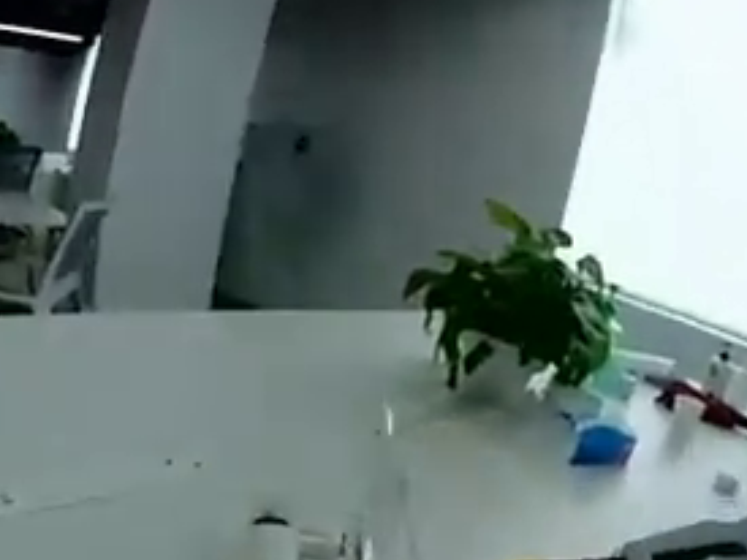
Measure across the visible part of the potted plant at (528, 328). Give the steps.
Real size: about 33.7 cm
Opposite edges: (456, 250), (578, 381)
Size in pixels = sqrt((578 - 456)^2 + (381 - 250)^2) = 179 px
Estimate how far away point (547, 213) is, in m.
2.58
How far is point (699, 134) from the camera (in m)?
2.13
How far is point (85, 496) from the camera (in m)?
0.50
